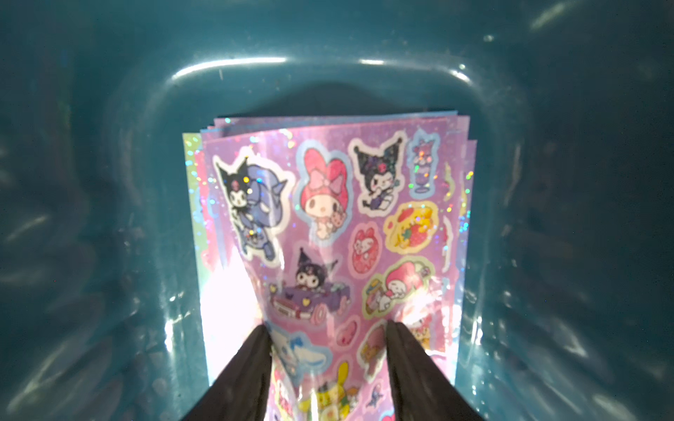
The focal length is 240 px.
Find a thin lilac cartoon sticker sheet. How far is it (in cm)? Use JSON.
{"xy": [335, 204], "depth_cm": 7.2}
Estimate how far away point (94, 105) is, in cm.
7.1
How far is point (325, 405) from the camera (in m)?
0.085
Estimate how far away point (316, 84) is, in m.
0.079
